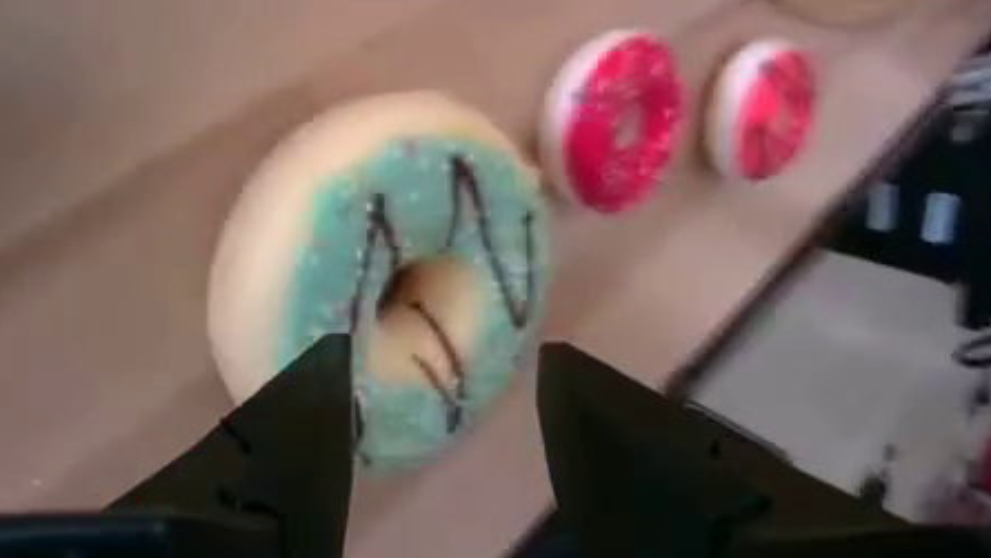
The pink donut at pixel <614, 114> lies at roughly 7.2 inches from the camera.
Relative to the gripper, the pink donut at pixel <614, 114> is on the right.
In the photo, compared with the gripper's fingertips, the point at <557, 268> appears higher.
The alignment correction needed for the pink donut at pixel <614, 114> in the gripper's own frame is 1.8 inches right and 0.9 inches up.
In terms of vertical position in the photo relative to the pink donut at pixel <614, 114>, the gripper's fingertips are further down.
